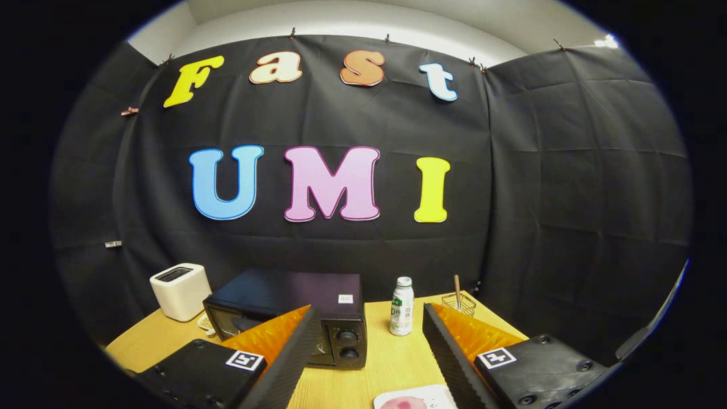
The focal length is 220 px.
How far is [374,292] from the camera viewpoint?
0.83m

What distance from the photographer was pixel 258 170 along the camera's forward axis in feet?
2.52

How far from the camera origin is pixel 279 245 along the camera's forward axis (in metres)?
0.77

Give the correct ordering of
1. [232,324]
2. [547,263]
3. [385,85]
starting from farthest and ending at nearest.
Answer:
[385,85]
[547,263]
[232,324]

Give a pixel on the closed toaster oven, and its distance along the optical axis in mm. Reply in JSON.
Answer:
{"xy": [296, 290], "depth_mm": 427}

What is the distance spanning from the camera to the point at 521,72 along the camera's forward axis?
733 mm

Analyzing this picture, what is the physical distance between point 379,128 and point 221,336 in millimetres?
951

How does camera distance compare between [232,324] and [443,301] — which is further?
[443,301]

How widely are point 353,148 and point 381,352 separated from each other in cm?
78.7

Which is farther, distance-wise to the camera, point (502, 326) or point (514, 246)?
point (514, 246)

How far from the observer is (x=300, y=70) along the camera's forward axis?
81.5 cm

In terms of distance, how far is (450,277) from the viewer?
3.003ft

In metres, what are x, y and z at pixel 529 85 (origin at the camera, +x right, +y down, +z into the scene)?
(0.808, -0.699, 0.711)

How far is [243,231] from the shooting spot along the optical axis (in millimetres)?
742

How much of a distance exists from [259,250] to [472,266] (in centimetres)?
94.9

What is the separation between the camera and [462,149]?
93.9 centimetres

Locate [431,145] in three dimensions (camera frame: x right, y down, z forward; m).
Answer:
(0.292, -0.294, 0.907)

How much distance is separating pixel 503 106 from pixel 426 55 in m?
0.53

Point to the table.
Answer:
(348, 396)
